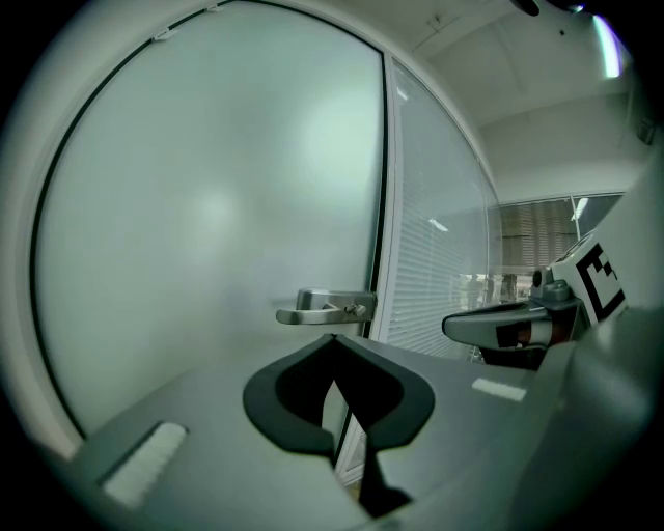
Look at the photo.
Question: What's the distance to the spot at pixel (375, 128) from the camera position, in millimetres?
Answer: I'd estimate 373 mm.

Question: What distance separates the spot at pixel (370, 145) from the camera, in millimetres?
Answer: Depth: 365 mm.

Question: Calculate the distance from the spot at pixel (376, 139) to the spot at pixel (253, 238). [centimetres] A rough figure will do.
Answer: It's about 43 cm.

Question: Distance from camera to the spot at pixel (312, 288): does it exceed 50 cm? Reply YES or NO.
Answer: NO

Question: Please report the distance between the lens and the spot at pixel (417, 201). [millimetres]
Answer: It's roughly 423 mm from the lens.

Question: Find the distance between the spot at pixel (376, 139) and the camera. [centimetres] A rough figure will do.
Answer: Somewhere near 37 cm.

